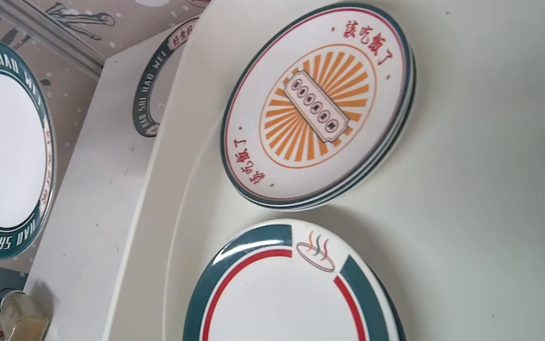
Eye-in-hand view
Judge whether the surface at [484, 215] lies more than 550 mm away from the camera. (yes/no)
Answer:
No
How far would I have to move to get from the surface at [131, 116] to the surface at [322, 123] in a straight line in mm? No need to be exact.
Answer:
383 mm
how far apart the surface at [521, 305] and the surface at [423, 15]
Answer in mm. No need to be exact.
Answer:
213 mm
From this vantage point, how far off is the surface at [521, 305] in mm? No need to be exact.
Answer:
222 mm
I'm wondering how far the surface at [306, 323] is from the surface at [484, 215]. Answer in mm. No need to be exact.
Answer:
132 mm
